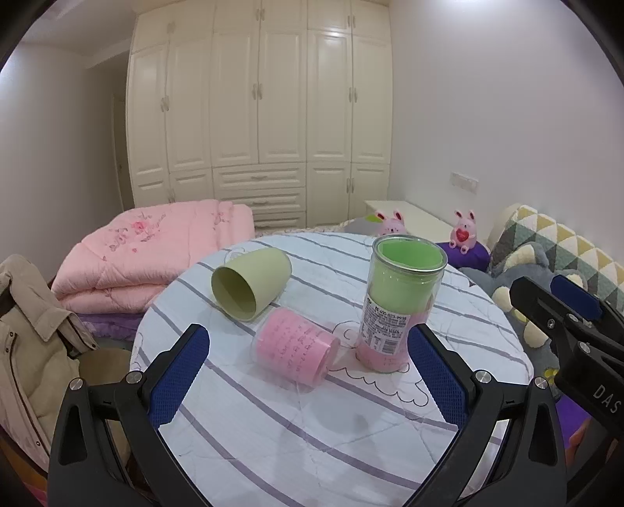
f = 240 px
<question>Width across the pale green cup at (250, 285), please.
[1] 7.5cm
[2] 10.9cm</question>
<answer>[1] 7.5cm</answer>
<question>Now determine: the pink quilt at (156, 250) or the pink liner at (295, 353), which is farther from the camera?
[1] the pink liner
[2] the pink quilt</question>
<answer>[2] the pink quilt</answer>
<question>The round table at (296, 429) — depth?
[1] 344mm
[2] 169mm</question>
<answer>[2] 169mm</answer>
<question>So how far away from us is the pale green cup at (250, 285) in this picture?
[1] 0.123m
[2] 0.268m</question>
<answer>[2] 0.268m</answer>
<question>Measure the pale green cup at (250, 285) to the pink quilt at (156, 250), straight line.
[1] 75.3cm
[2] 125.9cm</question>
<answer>[1] 75.3cm</answer>
